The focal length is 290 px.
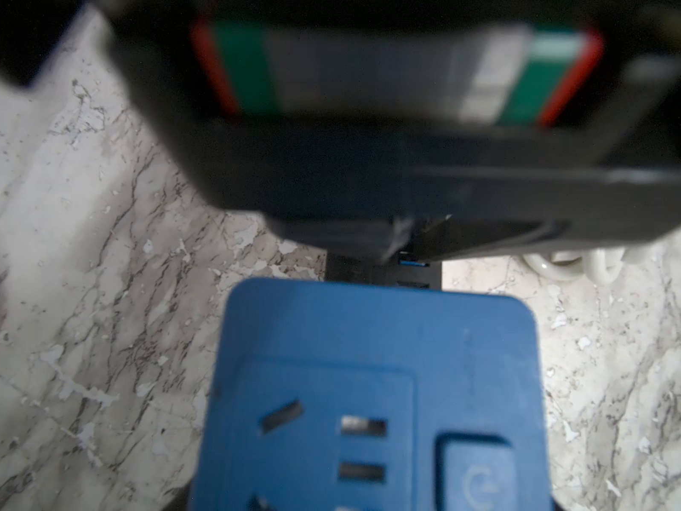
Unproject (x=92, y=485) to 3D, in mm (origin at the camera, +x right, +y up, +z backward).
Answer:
(-111, -96, -134)

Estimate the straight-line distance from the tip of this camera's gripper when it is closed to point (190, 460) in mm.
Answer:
92

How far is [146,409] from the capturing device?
14.0 cm

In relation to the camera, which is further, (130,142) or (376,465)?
(130,142)

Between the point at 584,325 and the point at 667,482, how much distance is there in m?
0.073

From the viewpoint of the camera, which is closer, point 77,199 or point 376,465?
point 376,465

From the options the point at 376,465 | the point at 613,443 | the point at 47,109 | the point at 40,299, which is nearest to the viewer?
the point at 376,465

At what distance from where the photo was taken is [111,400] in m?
0.142

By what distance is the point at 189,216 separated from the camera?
16.2 centimetres

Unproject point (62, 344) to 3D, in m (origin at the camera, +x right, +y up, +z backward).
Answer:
(-0.136, -0.041, -0.149)

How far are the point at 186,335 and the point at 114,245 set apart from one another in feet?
0.202

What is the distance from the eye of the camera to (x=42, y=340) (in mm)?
150

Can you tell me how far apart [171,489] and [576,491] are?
185mm

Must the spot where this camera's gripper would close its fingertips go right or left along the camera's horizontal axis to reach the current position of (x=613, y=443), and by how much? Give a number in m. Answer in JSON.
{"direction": "right", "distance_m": 0.124}

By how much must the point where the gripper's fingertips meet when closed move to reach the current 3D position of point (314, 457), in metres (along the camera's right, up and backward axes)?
(-0.010, 0.028, 0.057)

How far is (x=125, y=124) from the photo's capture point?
17.7 cm

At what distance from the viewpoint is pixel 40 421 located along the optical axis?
0.463 ft

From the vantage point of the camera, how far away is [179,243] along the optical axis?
15.8 centimetres

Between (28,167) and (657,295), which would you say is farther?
(28,167)

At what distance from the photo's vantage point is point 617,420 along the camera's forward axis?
129 mm

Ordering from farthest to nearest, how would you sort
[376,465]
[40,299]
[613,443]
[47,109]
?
[47,109] > [40,299] > [613,443] > [376,465]

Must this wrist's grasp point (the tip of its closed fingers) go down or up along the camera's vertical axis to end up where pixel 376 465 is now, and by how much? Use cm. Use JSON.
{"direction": "up", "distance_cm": 2.7}

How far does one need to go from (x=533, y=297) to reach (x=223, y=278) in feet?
0.533

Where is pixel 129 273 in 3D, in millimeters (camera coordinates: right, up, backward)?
(-109, -9, -156)

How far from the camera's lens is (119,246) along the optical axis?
15.9 centimetres

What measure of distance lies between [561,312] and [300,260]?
13.8 centimetres

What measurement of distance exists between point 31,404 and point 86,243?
74mm
